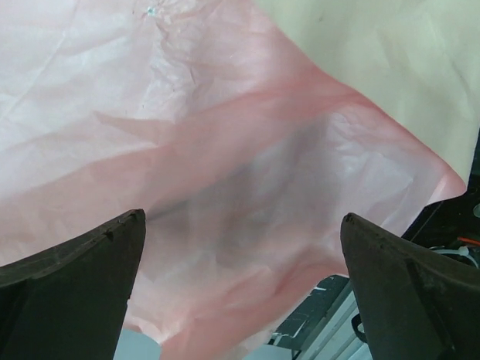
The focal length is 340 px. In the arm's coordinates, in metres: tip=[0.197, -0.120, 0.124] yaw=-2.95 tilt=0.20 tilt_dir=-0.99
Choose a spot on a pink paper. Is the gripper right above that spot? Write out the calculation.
Pink paper: at (124, 99)
Spot straight below the gripper: (254, 115)
Offset right in the image ≈ -0.088 m
Offset up in the image ≈ 0.007 m
Image right, in the arm's axes = (cos(yaw), sin(yaw)) = (cos(-2.95), sin(-2.95)) = (-0.982, -0.190)
Image up, in the arm's axes = (-sin(yaw), cos(yaw)) = (0.190, -0.982)
Move = offset right × image right + offset up × image up = -0.088 × (-0.982, -0.190) + 0.007 × (0.190, -0.982) = (0.088, 0.010) m
New position = tip + move = (0.197, -0.120) + (0.088, 0.010) = (0.285, -0.110) m
Distance to move = √(0.088² + 0.010²) = 0.089 m
Lined up (within 0.02 m)? 0.089 ≥ 0.02, so no
